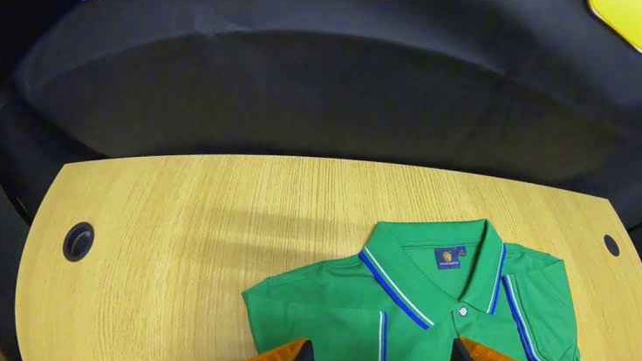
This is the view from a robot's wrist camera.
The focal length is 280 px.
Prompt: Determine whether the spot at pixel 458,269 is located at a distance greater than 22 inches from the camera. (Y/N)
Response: N.

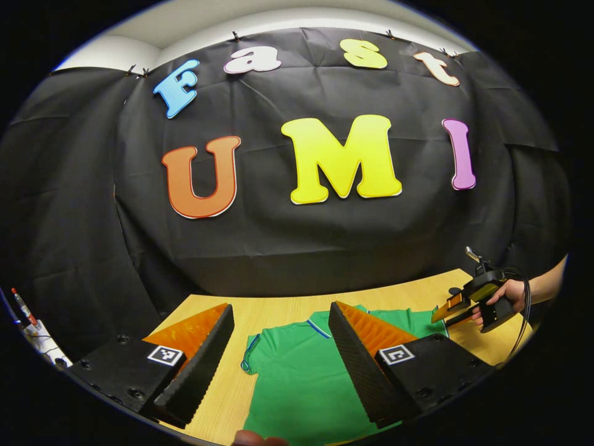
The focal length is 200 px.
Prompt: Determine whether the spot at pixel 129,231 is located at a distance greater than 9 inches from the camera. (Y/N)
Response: Y.

